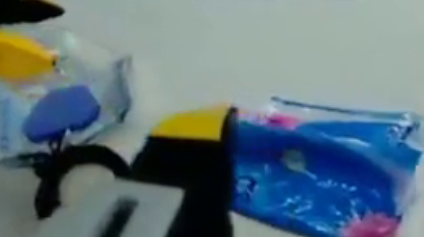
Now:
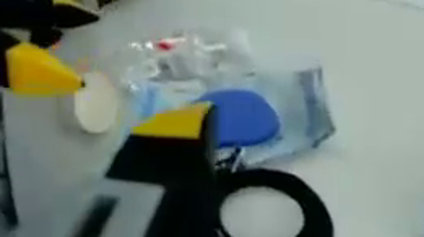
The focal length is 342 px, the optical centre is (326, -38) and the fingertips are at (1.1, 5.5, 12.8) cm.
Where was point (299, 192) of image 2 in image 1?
[122, 166]
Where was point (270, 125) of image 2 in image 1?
[90, 110]
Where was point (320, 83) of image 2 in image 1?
[129, 69]
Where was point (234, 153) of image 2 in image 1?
[61, 135]
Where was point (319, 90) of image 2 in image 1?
[126, 74]
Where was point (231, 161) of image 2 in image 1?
[59, 142]
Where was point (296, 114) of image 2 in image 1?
[110, 97]
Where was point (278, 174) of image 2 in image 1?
[97, 148]
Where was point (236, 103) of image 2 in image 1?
[67, 96]
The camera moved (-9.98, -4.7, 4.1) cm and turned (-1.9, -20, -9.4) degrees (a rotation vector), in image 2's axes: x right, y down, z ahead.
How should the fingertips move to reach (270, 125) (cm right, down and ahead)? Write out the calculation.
In image 1: (90, 110)
Lens distortion: too large to triangulate
Estimated depth ≈ 29.3 cm
Right of the camera ≈ -5.3 cm
Down from the camera ≈ 15.4 cm
Offset = (right, down, depth) − fingertips = (-5.3, 15.4, 29.3) − (1.1, 5.5, 12.8) = (-6.4, 9.9, 16.5) cm
Would closing now pinch that exact spot? no
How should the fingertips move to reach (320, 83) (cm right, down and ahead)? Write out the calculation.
In image 1: (129, 69)
Lens distortion: too large to triangulate
Estimated depth ≈ 32.4 cm
Right of the camera ≈ -0.5 cm
Down from the camera ≈ 12.0 cm
Offset = (right, down, depth) − fingertips = (-0.5, 12.0, 32.4) − (1.1, 5.5, 12.8) = (-1.6, 6.5, 19.6) cm
Would closing now pinch that exact spot? no
